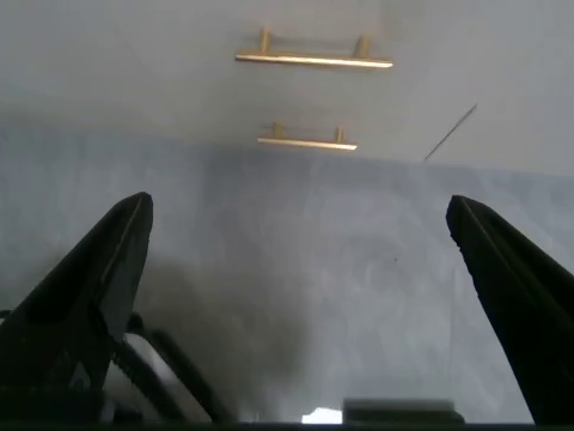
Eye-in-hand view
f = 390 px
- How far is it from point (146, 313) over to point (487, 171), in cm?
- The distance separating point (146, 313) and point (487, 171) is roughly 73.8 cm.
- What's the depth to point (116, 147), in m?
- In this image, the depth of point (116, 147) is roughly 0.801 m.
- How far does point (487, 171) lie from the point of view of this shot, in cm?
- The camera is separated from point (487, 171) by 80.0 cm.
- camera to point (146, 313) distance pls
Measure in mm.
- From where the picture was taken, point (146, 313) is about 760 mm away.
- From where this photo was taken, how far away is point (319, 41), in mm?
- Point (319, 41) appears at a camera distance of 409 mm.
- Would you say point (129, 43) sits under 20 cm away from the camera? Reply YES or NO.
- NO
